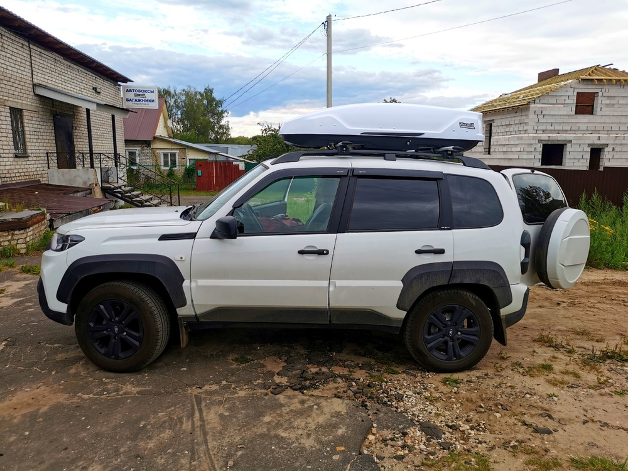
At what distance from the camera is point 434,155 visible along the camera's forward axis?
4.41 metres

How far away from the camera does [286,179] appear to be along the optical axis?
398cm

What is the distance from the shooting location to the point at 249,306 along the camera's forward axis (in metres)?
3.92

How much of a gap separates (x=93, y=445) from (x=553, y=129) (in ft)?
68.1

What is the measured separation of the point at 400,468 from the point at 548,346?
2700 mm

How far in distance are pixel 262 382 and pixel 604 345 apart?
11.7 ft

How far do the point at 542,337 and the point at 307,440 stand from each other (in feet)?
10.2

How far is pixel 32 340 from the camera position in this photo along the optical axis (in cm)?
472

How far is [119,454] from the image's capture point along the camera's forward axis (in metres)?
2.94

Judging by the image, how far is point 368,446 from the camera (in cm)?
306

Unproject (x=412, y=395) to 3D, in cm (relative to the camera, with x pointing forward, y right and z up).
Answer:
(370, 79, -129)

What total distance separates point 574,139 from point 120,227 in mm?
20647

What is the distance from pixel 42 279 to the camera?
3.97 metres

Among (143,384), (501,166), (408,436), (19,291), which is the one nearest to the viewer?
(408,436)

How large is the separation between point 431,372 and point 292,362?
126 centimetres

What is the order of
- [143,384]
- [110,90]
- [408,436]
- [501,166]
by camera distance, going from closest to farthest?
[408,436] → [143,384] → [501,166] → [110,90]

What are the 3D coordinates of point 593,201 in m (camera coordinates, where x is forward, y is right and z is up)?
(11.98, 7.27, 0.89)

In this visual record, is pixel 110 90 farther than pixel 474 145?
Yes

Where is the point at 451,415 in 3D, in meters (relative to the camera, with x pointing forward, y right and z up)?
(3.43, 1.03, -1.34)

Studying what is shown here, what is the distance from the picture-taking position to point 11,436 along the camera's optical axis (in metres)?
3.12

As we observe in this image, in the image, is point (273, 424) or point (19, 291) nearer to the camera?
point (273, 424)

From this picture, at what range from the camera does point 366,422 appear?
10.9 ft

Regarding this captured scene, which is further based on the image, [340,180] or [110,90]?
[110,90]
